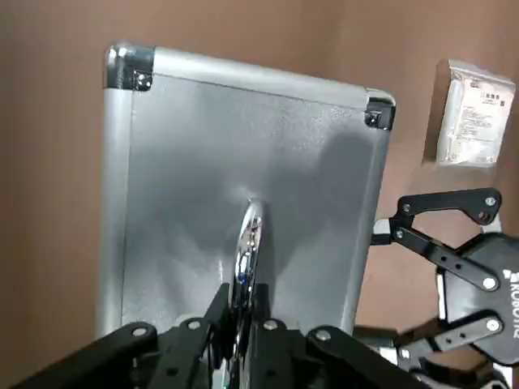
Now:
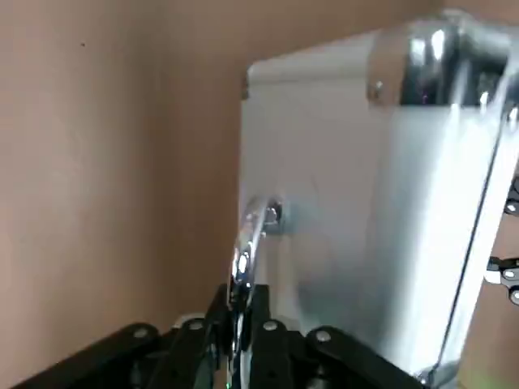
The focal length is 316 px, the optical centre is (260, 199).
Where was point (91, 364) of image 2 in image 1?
on the gripper
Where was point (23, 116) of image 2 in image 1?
out of view
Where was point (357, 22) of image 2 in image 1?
[244, 28]
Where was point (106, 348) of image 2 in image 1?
on the gripper
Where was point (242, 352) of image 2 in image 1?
moved
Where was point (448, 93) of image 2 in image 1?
moved
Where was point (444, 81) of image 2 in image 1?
moved
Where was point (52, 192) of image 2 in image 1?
out of view
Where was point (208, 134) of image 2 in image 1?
[59, 140]
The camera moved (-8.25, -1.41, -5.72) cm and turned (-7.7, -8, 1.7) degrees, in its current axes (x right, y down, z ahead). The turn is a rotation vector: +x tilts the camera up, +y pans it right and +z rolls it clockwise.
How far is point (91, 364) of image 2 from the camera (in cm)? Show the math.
Same point in image 1: it moves with the camera, so can't triangulate
Depth ~ 8.8 cm
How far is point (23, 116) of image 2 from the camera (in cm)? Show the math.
Same point in image 1: out of view, so can't triangulate
Depth ~ 32.0 cm
